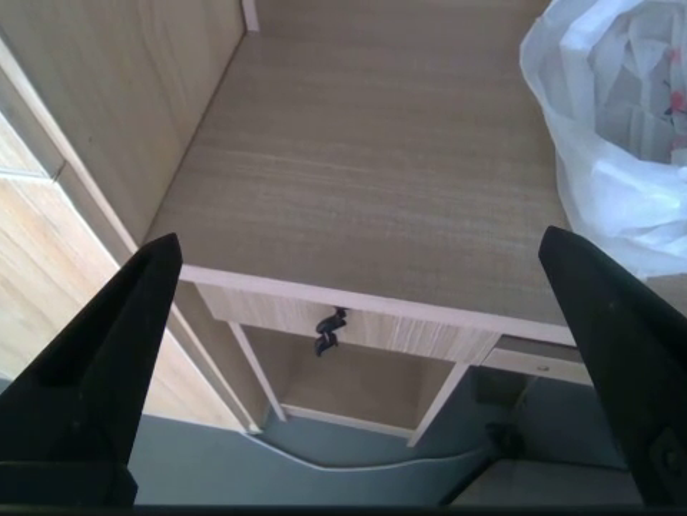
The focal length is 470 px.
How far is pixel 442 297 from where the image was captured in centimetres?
36.7

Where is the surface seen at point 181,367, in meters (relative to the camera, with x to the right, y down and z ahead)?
(-0.212, 0.143, 0.598)

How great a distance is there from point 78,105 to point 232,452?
0.837 m

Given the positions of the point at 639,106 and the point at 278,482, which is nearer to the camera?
the point at 639,106

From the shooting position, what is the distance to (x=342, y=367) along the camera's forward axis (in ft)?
3.050

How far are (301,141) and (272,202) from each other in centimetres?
7.7

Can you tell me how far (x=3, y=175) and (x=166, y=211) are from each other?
134 millimetres

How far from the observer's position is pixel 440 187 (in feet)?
1.383

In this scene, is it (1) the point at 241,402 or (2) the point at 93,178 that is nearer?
(2) the point at 93,178

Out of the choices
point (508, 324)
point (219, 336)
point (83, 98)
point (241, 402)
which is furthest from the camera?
point (241, 402)

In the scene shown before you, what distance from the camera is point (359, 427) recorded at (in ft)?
3.169

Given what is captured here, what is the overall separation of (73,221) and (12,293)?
21.6cm

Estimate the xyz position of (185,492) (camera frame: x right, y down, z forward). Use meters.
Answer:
(-0.318, 0.471, 0.913)

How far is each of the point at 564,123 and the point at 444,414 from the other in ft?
2.501

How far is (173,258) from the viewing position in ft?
0.405

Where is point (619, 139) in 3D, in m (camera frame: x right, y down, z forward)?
(0.244, -0.105, 0.429)

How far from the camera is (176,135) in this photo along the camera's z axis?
0.421m

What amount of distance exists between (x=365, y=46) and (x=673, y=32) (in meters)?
0.286

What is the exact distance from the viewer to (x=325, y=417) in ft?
3.076

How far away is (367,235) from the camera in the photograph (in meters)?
0.395

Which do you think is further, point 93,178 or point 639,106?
point 639,106

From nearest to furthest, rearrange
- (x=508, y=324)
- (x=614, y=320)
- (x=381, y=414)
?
(x=614, y=320) < (x=508, y=324) < (x=381, y=414)

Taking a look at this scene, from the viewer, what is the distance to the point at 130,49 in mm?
336
